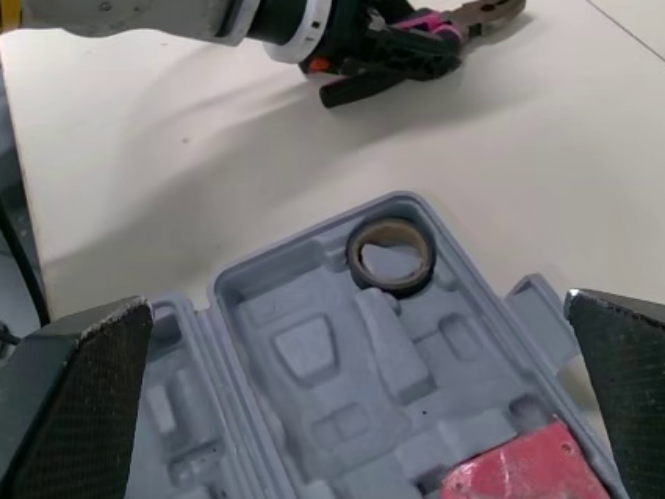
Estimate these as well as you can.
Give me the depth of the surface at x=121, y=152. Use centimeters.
38.9 centimeters
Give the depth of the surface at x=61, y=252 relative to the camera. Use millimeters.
349 millimeters
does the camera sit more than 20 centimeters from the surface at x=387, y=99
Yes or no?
yes
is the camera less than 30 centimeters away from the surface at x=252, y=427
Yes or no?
yes
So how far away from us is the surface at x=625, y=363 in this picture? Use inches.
3.4 inches
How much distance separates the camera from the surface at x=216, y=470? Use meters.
0.255 meters
